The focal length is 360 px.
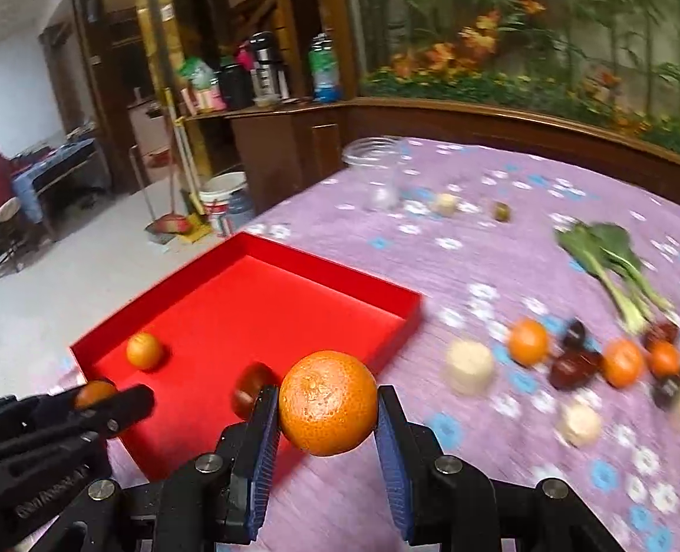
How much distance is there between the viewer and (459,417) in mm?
224

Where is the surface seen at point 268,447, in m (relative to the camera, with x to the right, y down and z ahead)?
(-0.019, 0.046, 0.089)

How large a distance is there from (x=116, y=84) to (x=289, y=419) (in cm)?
403.0

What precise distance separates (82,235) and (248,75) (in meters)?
2.217

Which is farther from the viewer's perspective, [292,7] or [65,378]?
[292,7]

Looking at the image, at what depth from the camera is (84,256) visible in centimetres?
227.8

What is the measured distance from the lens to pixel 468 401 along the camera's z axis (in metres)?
0.234

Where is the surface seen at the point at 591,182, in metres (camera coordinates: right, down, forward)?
(0.446, -0.174, 0.514)

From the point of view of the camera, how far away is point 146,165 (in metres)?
3.678

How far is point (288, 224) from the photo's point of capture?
46.9cm

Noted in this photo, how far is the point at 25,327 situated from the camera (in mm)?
1648

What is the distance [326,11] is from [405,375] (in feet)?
5.109

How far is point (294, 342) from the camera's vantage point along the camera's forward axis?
11.74 inches

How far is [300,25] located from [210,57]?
30.76 inches

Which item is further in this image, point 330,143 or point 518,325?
point 330,143

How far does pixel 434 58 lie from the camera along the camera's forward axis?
1171 millimetres

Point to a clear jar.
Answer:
(379, 172)

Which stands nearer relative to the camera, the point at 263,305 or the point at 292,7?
the point at 263,305

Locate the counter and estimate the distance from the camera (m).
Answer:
(290, 145), 1.537 m
